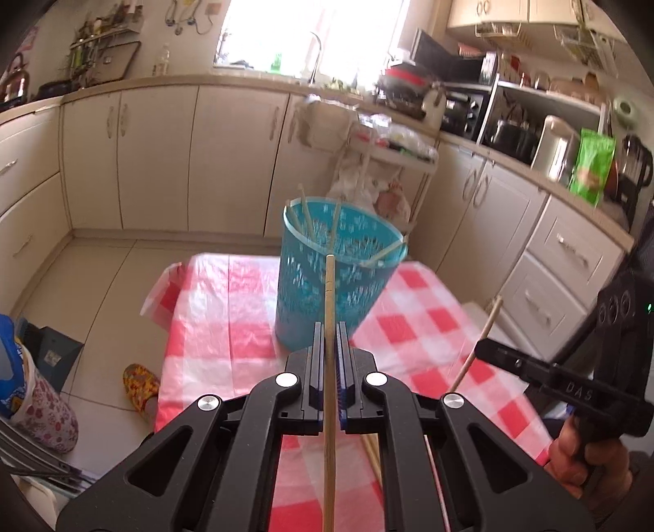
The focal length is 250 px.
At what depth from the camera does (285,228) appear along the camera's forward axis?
0.221 meters

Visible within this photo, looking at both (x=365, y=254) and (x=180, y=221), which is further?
(x=180, y=221)

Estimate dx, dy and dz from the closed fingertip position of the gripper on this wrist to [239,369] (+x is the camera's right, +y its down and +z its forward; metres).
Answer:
(-0.095, 0.080, 0.121)

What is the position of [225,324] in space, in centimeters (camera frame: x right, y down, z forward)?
(-12.7, 7.5, 29.8)

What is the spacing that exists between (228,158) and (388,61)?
1197 mm

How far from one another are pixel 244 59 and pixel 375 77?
0.792m

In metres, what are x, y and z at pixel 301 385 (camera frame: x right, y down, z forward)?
(-0.008, 0.039, 0.077)

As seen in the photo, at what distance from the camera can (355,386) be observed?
75 mm

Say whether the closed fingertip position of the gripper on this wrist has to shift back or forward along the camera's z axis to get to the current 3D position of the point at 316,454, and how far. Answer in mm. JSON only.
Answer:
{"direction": "forward", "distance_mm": 63}

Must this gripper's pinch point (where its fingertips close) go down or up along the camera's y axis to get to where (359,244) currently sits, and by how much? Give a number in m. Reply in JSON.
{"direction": "up", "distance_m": 0.062}

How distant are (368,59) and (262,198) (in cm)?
120.2

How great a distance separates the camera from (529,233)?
64.4cm

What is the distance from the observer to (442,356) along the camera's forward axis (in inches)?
13.42

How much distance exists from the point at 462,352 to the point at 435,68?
1598 mm

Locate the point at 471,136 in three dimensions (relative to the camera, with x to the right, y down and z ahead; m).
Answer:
(0.750, -0.666, 1.007)

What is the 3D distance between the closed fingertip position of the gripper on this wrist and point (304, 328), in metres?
0.136

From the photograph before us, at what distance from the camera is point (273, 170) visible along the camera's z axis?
1.000 meters

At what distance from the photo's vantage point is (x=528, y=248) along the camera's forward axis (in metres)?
0.648

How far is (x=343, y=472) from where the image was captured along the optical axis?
7.13 inches

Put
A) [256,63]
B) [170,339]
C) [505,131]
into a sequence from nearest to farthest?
[170,339] < [505,131] < [256,63]

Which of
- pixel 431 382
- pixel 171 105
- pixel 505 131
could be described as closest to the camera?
pixel 431 382

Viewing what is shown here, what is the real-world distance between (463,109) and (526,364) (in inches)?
56.18

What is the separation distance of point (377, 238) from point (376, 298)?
7.9 centimetres

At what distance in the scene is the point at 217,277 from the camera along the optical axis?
1.186ft

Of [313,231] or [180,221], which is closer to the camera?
[313,231]

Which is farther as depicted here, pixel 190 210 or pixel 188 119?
pixel 190 210

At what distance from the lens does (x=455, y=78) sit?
1097mm
